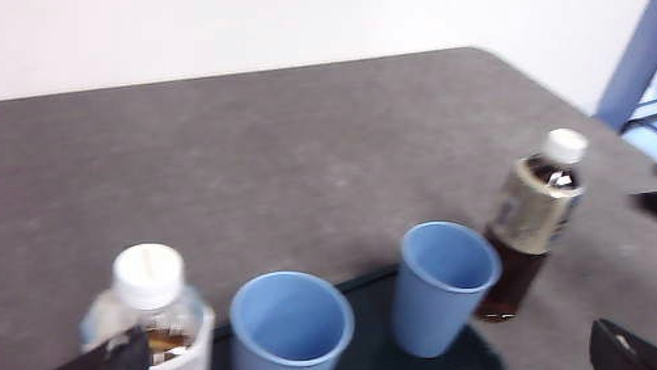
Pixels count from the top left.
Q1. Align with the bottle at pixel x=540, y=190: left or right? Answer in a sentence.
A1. To bring the tool in line with the bottle at pixel x=540, y=190, nudge it right.

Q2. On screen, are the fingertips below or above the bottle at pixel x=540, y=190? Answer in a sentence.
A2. In the shot, the fingertips are below the bottle at pixel x=540, y=190.

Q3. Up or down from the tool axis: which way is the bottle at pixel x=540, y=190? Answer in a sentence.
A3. For pointing at the bottle at pixel x=540, y=190, the required vertical shift in gripper coordinates is down.

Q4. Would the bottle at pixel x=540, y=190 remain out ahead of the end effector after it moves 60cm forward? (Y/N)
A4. N.

